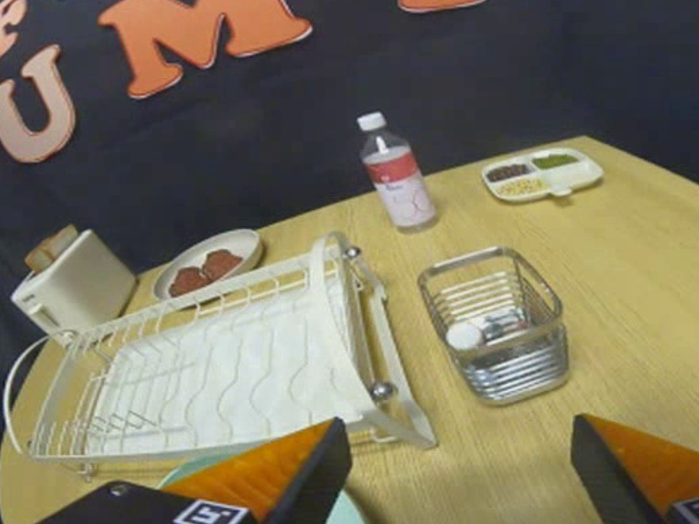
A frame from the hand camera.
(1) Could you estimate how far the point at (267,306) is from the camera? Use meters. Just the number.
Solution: 0.52
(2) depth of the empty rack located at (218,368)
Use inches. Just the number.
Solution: 18
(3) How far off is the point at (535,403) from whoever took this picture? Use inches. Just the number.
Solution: 11
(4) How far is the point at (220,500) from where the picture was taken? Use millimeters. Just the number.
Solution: 90
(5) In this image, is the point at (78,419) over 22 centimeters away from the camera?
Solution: Yep
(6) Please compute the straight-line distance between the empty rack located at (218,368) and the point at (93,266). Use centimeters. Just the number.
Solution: 40
